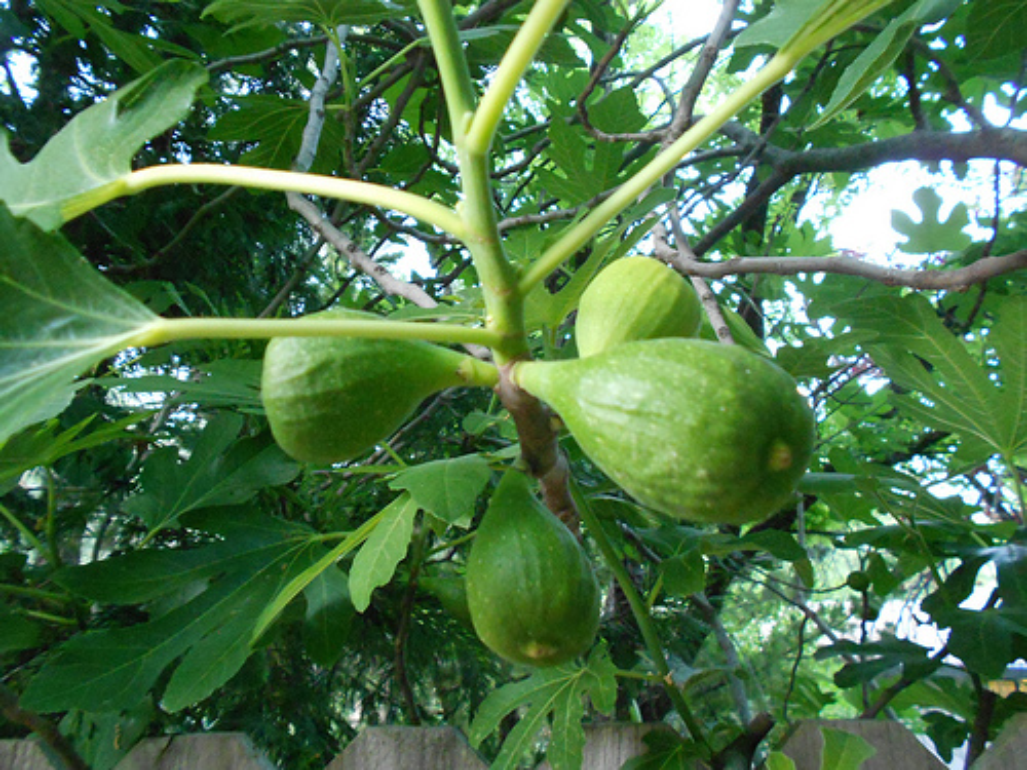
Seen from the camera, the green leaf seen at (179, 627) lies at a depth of 332 millimetres.
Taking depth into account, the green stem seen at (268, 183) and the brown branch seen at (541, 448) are 94 millimetres apart.
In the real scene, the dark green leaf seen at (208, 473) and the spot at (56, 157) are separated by 152 millimetres, point to point.
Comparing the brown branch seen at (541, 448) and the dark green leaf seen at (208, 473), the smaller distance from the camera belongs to the brown branch.
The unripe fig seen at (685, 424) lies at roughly 185 millimetres from the camera.
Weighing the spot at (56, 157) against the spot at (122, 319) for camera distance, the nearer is the spot at (122, 319).
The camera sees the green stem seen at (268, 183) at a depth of 220 millimetres.
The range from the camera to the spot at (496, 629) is 239 millimetres.
